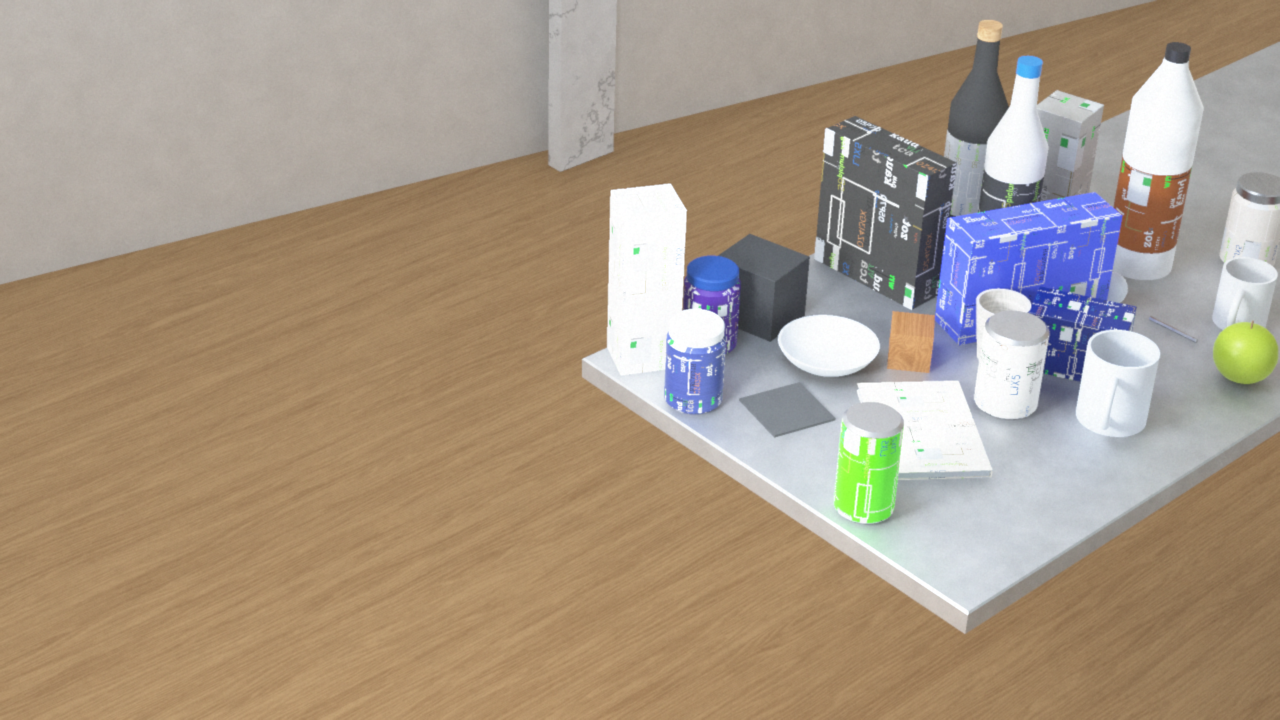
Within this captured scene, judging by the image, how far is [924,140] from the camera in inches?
194.33

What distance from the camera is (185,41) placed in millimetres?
4212

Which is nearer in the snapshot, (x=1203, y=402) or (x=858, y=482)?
(x=858, y=482)

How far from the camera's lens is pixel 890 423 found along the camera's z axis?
2.156m

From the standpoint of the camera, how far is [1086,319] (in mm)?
2418

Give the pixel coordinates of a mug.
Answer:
(1117, 383)

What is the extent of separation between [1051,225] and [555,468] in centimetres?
151.1

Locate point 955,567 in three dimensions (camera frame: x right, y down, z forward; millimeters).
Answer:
(333, 219, 2151)

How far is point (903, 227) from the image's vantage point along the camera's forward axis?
253.5 centimetres

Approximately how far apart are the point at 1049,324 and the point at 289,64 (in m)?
2.376

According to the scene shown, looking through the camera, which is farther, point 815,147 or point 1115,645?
point 815,147

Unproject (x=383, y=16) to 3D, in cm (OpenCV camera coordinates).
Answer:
(-55.8, -74.7, 442.7)

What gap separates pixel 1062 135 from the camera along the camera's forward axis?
2641mm

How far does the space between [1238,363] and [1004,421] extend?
29.7cm

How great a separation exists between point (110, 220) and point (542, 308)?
3.100 feet

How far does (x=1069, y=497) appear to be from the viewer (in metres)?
2.259

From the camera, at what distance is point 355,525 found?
3.623 m

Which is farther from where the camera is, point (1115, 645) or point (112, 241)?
point (112, 241)
